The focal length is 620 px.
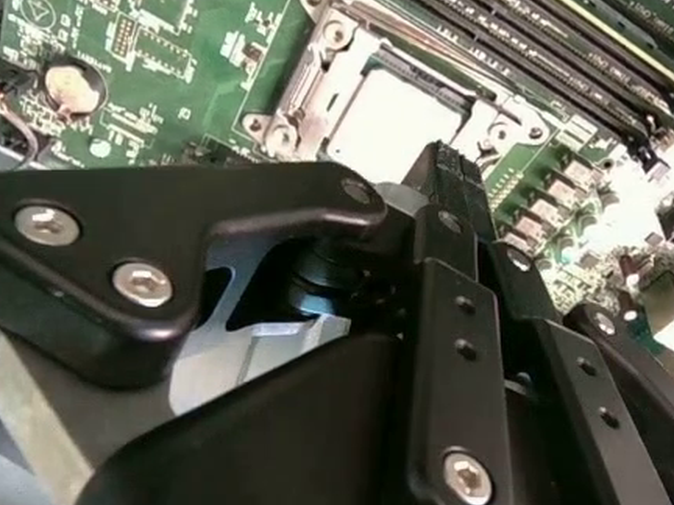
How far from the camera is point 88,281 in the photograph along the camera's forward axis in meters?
0.075

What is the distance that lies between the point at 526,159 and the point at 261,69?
108mm

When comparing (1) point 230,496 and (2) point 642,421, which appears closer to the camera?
(1) point 230,496

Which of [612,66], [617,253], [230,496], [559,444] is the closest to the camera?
[230,496]

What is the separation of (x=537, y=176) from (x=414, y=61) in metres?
0.070

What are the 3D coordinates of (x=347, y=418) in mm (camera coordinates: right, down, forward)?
(1, 21, 77)

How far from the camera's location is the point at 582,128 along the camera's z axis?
0.231 meters

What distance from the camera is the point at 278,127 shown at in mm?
247

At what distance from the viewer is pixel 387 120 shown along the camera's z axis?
0.236 m

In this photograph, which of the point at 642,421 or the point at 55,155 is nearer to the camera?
the point at 642,421

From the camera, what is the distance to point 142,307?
0.075 m

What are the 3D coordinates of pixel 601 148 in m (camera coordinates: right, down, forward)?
(0.103, -0.041, 0.235)

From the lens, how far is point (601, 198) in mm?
248

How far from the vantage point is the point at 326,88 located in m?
0.233

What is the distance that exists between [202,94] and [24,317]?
18.9cm

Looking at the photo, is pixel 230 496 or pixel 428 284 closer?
pixel 230 496

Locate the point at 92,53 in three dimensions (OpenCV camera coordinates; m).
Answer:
(-0.092, -0.075, 0.249)

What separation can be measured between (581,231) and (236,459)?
221 millimetres

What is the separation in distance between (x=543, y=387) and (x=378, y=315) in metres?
0.033

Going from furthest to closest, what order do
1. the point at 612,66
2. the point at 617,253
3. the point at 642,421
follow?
the point at 617,253 > the point at 612,66 > the point at 642,421

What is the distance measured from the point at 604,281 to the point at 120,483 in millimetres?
258

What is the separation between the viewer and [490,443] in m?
0.072

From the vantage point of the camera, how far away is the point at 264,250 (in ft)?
0.341
